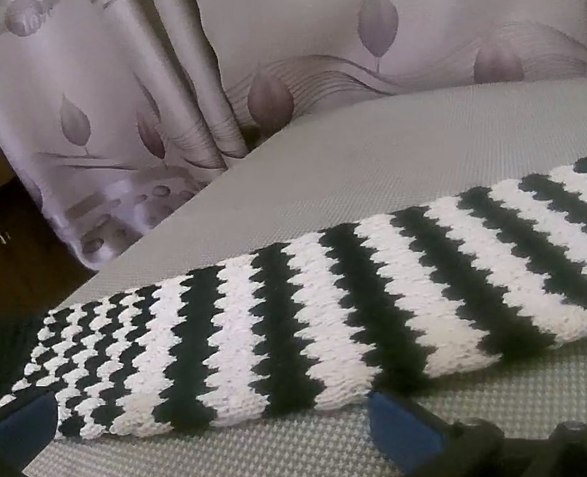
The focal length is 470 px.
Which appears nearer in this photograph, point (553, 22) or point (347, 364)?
point (347, 364)

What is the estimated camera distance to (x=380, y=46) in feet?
1.64

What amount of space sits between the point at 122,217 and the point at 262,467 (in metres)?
0.78

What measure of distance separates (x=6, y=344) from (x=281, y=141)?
0.35 m

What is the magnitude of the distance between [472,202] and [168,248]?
22.1cm

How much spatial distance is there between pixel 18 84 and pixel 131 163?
25.7 cm

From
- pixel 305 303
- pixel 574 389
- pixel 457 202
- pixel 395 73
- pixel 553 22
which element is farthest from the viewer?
pixel 395 73

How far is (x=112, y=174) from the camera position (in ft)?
2.66

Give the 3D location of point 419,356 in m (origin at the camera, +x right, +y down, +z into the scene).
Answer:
(0.048, 0.043, 0.167)

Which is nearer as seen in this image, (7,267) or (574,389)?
(574,389)

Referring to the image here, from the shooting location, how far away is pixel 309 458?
0.487 ft

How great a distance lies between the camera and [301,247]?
0.27 m

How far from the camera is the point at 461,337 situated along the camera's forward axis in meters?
0.17

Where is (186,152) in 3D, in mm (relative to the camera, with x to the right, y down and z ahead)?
(-145, -120, 634)

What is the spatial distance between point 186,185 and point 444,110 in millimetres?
498

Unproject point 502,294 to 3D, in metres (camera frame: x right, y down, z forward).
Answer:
(0.090, 0.022, 0.187)

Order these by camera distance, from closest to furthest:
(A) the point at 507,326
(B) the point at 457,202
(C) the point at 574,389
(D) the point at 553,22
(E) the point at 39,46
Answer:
(C) the point at 574,389, (A) the point at 507,326, (B) the point at 457,202, (D) the point at 553,22, (E) the point at 39,46

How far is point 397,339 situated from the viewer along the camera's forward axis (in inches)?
7.12

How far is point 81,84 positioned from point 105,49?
87 mm

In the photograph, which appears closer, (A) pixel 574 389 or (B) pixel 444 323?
(A) pixel 574 389

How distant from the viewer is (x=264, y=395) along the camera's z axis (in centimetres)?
17.4

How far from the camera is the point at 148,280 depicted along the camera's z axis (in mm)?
309

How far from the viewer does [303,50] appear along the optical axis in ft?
1.72
